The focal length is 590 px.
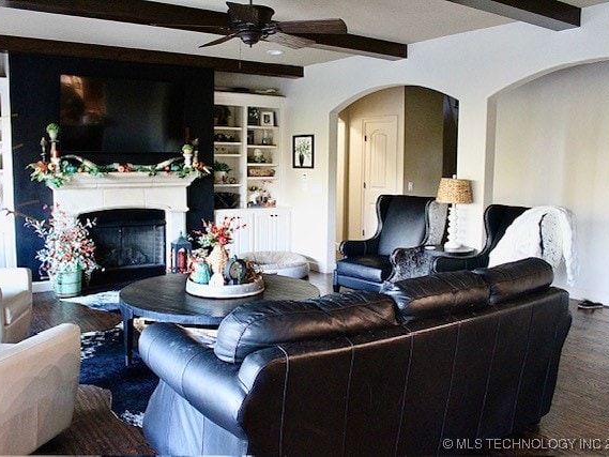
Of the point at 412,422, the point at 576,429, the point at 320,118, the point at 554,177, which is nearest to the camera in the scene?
the point at 412,422

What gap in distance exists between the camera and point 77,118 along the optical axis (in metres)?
6.71

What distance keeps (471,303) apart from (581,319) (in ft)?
11.7

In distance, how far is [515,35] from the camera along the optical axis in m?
5.56

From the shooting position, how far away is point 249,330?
2202 millimetres

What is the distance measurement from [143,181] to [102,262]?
111 cm

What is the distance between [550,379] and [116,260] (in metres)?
5.44

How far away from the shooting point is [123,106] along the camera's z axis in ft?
22.9

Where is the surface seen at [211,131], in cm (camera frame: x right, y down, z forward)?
(-122, -127, 774)

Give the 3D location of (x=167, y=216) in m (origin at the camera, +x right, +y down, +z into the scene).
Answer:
(-1.72, -0.15, 7.44)

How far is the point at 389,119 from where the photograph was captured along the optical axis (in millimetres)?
8794

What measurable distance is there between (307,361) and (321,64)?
250 inches

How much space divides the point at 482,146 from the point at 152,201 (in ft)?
12.9

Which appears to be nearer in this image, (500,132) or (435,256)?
(435,256)

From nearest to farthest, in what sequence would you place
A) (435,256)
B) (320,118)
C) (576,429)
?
(576,429) → (435,256) → (320,118)

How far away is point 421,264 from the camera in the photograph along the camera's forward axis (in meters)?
5.60

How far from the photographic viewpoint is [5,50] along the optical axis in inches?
247

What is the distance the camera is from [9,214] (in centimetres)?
654

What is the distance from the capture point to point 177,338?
256 cm

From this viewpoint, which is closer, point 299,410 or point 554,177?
point 299,410

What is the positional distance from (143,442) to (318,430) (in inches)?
53.7

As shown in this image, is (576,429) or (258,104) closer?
(576,429)

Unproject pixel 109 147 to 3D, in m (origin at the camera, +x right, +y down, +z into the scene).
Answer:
(-2.30, -0.96, 6.98)
